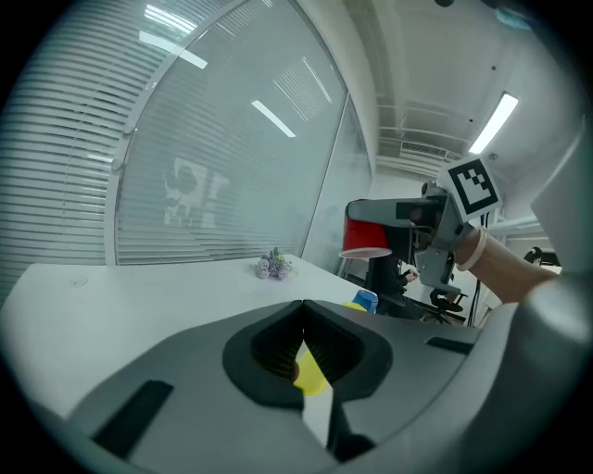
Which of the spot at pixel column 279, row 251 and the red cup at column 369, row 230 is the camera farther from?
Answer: the spot at pixel column 279, row 251
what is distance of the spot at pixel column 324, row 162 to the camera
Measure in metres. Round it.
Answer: about 1.00 m
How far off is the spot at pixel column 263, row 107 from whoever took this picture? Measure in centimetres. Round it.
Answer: about 47 cm
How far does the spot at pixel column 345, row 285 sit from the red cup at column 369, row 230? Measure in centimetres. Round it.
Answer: about 61 cm
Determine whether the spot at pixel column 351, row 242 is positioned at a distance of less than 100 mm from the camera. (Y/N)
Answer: N
